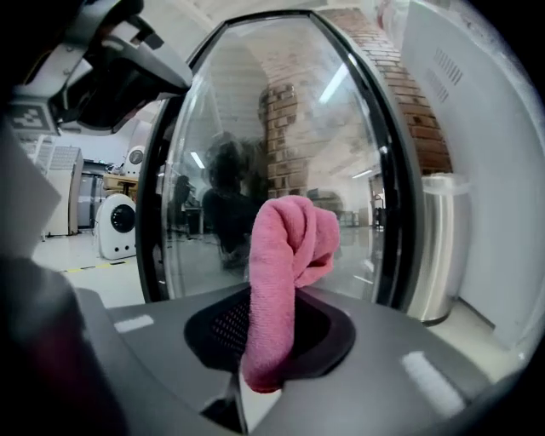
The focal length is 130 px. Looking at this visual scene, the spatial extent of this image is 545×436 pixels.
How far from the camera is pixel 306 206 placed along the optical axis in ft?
0.326

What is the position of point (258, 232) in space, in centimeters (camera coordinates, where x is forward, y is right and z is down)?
(9.5, -1.1, 1.1)

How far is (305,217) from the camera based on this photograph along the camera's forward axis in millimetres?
99

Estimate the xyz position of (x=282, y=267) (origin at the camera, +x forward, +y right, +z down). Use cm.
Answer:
(8.4, 0.6, 3.3)

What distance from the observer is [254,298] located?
8.0 centimetres

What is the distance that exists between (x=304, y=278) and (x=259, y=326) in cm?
4.8

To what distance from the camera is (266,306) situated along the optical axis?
7.6cm

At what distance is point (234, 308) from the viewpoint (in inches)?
2.73

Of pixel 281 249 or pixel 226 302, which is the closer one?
pixel 226 302

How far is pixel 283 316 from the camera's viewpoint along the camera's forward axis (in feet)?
0.245

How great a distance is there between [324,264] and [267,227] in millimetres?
61

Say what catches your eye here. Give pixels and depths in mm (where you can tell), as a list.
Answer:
- glass (281, 128)
- cloth (286, 256): 88 mm

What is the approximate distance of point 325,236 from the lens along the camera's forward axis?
0.102 meters

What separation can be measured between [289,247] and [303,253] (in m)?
0.012

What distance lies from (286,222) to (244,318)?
0.255 feet

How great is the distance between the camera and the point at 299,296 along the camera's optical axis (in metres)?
0.082

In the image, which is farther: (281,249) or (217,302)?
(281,249)
